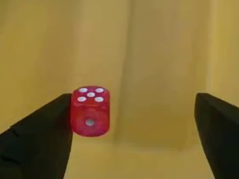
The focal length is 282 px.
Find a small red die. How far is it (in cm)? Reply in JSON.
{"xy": [89, 111], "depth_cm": 9.7}
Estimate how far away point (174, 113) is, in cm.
19.4
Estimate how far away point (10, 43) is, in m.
0.216
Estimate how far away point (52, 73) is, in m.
0.210
